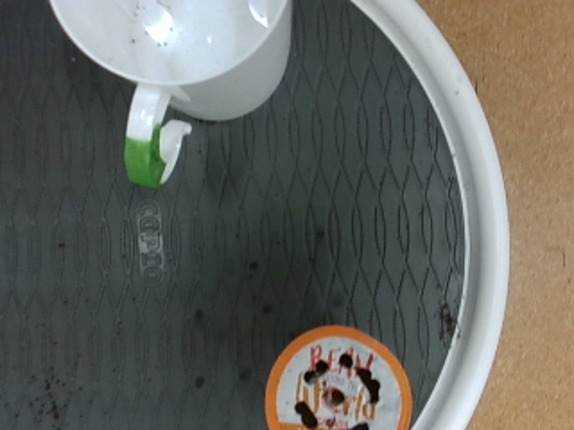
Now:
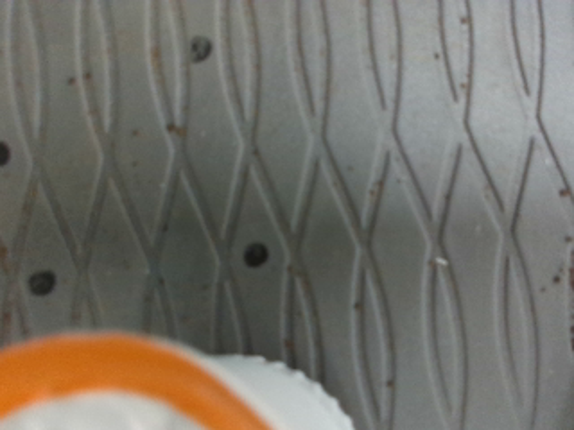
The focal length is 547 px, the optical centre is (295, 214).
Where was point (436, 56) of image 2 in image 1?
[397, 238]
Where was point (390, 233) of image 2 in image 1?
[381, 296]
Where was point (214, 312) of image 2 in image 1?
[322, 320]
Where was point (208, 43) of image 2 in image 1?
[323, 232]
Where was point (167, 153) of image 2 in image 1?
[308, 267]
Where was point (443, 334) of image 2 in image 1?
[398, 330]
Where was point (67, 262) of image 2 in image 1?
[275, 302]
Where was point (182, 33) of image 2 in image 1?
[314, 228]
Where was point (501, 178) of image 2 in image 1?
[417, 279]
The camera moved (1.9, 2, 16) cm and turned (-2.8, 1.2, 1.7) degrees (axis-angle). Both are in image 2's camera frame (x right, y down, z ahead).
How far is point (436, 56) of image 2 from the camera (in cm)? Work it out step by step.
Match in image 1: (397, 238)
Lens distortion: small
Without the rotation = (397, 238) rotated by (2.8, -1.2, -1.7) degrees = (385, 208)
Shift in y = 208 - 56 = 152 px
Pixels from centre = 208 - 214 = -6 px
Depth = (focal length * move down - pixels from centre * move ahead) / shift = (547 * 2 - (-6) * 16) / 152 = (1094 - (-96)) / 152 = 1190 / 152 = 7.8 cm
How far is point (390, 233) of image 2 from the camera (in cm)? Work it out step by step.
Match in image 1: (381, 296)
Lens distortion: small
Without the rotation = (381, 296) rotated by (2.8, -1.2, -1.7) degrees = (371, 266)
Shift in y = 266 - 233 = 33 px
Pixels from centre = 266 - 214 = 52 px
Depth = (focal length * move down - pixels from centre * move ahead) / shift = (547 * 2 - 52 * 16) / 33 = (1094 - 832) / 33 = 262 / 33 = 7.9 cm
